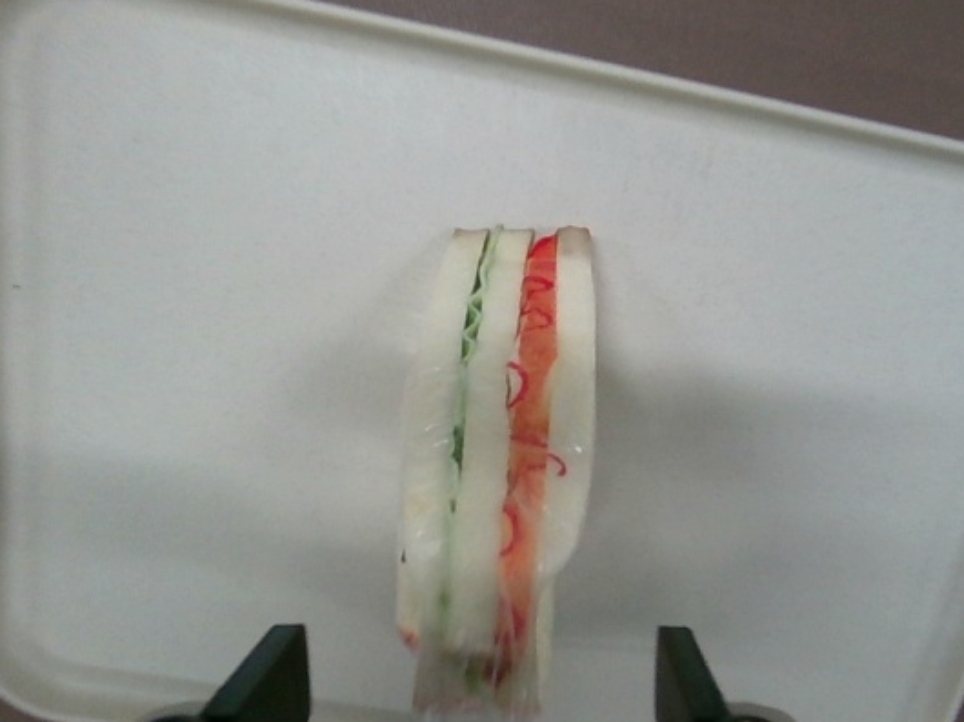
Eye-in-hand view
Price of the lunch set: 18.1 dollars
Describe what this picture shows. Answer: A sandwich with green and red fillings, partly covered in clear wrap, lies on a white tray, with two dark gripper fingers at the bottom edge.
Along the gripper's pointing direction, would the sandwich near 499,468 lie beyond a 45 millimeters advance? Answer: No
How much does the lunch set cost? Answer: 18.1 dollars
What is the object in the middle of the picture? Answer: A wrapped sandwich
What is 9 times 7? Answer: 63
